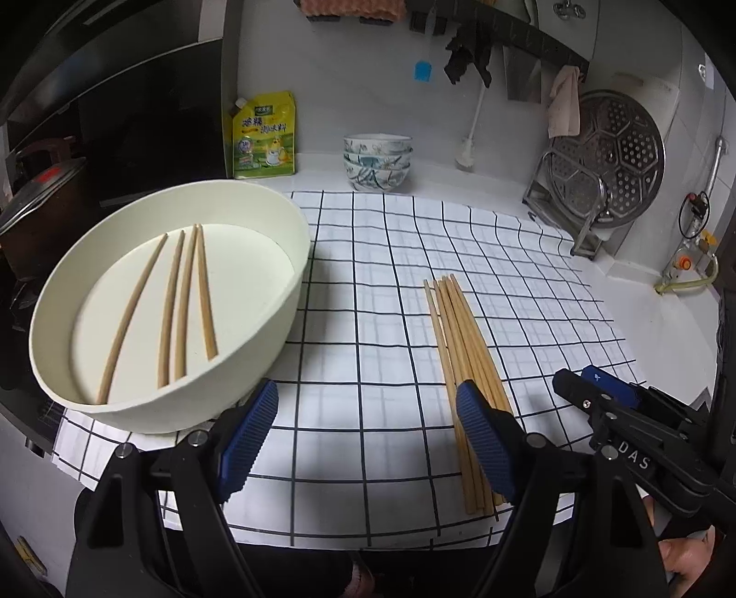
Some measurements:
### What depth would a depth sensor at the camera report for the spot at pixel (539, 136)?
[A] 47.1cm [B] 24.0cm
[A] 47.1cm

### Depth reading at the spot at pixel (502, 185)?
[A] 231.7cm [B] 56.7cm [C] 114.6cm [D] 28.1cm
[B] 56.7cm

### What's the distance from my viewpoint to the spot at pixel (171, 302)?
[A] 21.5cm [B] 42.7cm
[A] 21.5cm

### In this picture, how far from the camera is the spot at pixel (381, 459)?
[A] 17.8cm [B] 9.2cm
[A] 17.8cm

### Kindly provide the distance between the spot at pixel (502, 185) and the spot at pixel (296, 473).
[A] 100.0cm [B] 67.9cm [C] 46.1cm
[B] 67.9cm

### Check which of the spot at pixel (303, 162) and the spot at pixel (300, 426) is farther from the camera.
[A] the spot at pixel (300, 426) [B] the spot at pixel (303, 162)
[B] the spot at pixel (303, 162)

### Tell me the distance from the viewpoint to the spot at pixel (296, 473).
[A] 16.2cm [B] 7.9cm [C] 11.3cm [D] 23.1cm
[A] 16.2cm

